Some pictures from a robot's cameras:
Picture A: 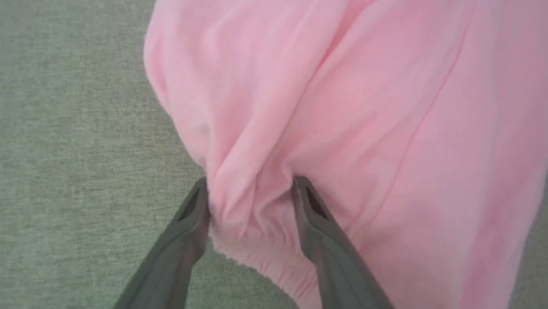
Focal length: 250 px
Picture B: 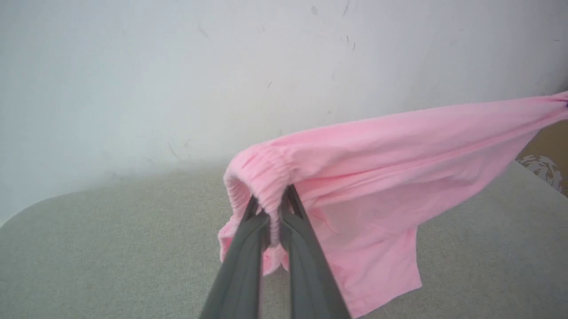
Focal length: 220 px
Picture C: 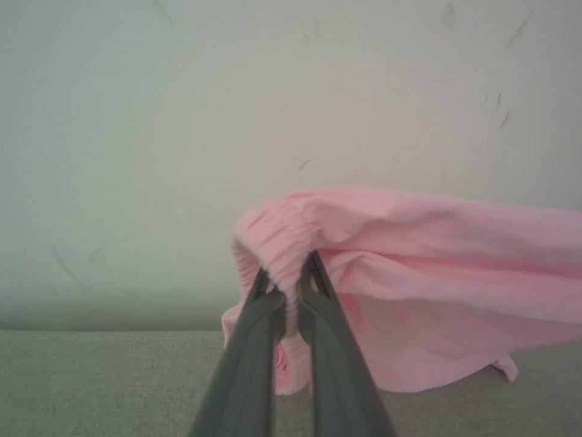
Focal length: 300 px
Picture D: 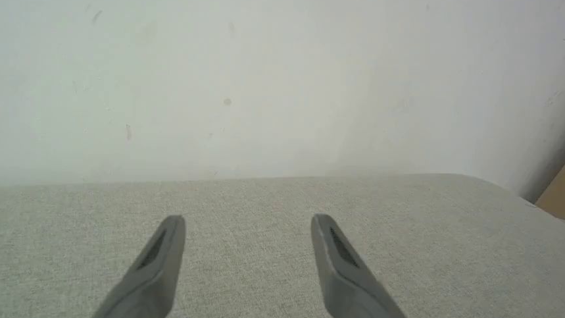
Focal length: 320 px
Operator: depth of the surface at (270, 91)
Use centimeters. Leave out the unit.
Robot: 45.3
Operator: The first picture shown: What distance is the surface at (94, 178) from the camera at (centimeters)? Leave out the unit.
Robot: 11.0
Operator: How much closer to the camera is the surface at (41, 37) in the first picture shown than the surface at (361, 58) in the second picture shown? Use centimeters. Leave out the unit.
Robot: 33.9
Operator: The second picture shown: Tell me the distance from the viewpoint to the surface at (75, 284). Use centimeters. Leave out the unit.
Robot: 26.0
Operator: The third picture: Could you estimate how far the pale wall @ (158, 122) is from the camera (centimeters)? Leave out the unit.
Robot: 24.7
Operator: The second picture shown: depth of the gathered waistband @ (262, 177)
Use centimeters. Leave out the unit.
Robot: 8.7
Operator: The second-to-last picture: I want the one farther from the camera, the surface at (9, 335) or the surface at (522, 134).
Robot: surface at (522, 134)
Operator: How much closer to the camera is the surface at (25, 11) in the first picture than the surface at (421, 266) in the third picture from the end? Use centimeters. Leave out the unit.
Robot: 15.8
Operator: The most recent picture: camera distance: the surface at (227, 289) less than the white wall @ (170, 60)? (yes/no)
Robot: Yes
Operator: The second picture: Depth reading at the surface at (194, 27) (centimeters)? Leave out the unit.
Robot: 36.1
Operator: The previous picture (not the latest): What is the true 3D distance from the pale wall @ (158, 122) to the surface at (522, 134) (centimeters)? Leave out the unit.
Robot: 32.7
